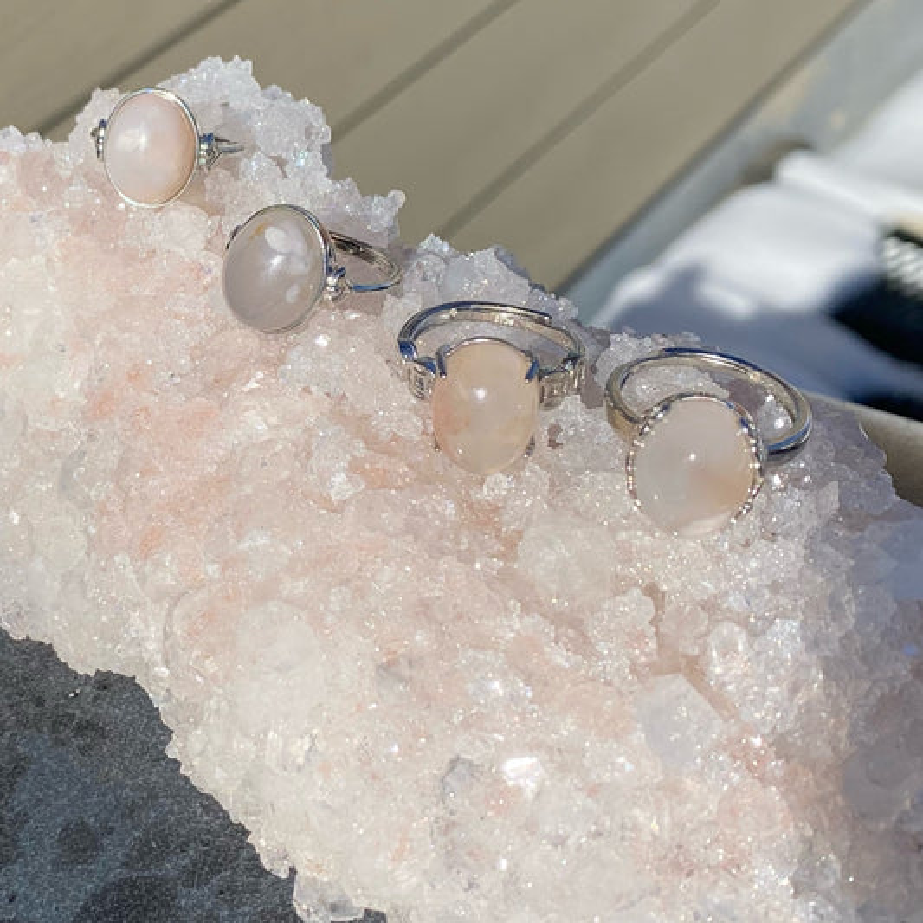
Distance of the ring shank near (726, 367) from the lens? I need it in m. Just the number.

0.192

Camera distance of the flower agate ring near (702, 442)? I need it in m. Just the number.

0.176

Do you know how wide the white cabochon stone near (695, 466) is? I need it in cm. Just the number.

1.2

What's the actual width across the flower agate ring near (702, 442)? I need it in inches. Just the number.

0.7

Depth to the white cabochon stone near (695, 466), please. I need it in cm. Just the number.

17.4

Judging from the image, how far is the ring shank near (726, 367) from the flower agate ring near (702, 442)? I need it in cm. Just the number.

1.8

